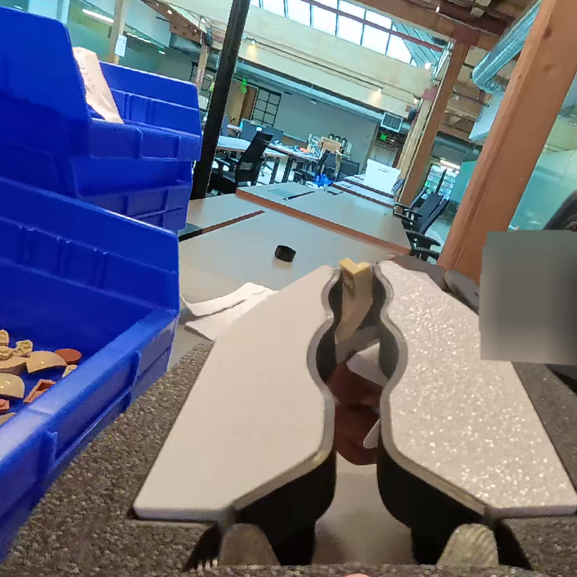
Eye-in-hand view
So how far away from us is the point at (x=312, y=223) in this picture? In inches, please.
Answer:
69.7 in or so.
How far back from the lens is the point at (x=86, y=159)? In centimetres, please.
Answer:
It's 33.5 cm away.
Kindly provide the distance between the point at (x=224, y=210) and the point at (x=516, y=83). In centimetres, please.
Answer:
My estimate is 112.4 cm.
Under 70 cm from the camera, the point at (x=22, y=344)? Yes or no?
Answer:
yes
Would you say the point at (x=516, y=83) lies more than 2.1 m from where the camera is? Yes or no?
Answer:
no
